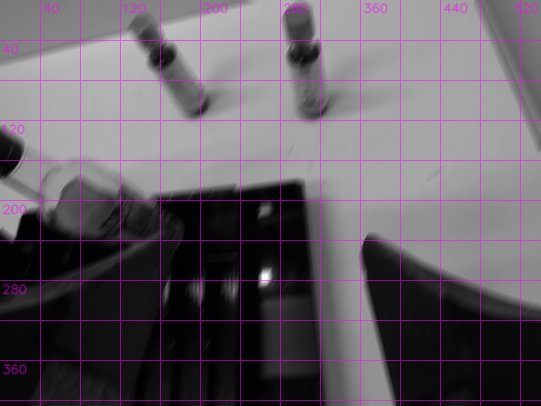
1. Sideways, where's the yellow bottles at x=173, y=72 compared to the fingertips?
Left: 127 millimeters
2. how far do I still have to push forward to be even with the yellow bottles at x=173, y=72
306 millimeters
